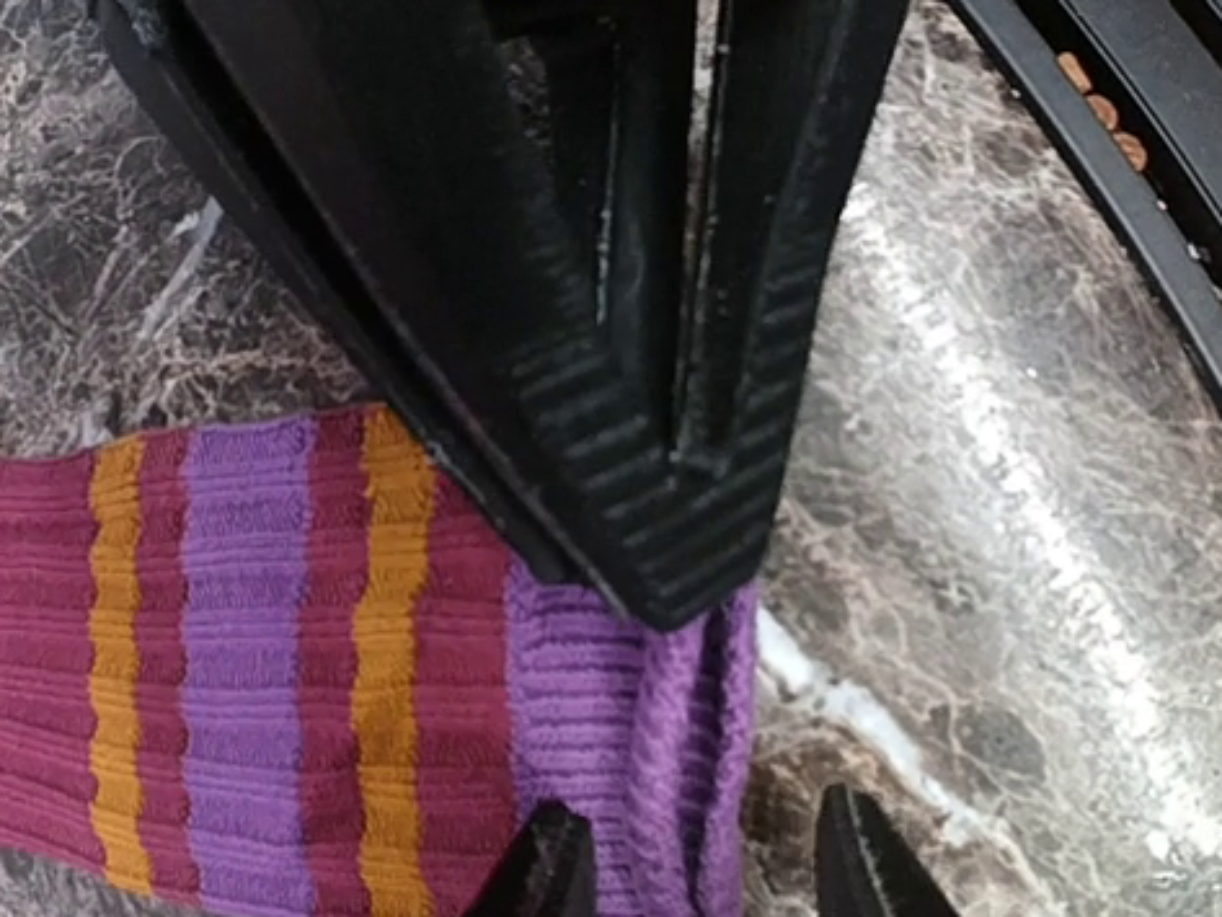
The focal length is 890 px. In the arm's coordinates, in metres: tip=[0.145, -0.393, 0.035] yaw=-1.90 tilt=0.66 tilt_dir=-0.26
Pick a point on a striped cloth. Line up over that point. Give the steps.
Striped cloth: pixel (233, 670)
Spot straight below the gripper: (712, 808)
Gap right in the picture ≈ -0.072 m
Gap up in the picture ≈ 0.015 m
Picture right, in the arm's axes = (cos(yaw), sin(yaw)) = (cos(-1.90), sin(-1.90)) = (-0.323, -0.946)
Picture up, in the arm's axes = (-sin(yaw), cos(yaw)) = (0.946, -0.323)
Move = gap right × picture right + gap up × picture up = -0.072 × (-0.323, -0.946) + 0.015 × (0.946, -0.323) = (0.037, 0.063) m
Goal = tip + move = (0.145, -0.393) + (0.037, 0.063) = (0.182, -0.330) m
Length of the move = √(0.037² + 0.063²) = 0.073 m
Already lined up (within 0.02 m)? 0.073 ≥ 0.02, so no
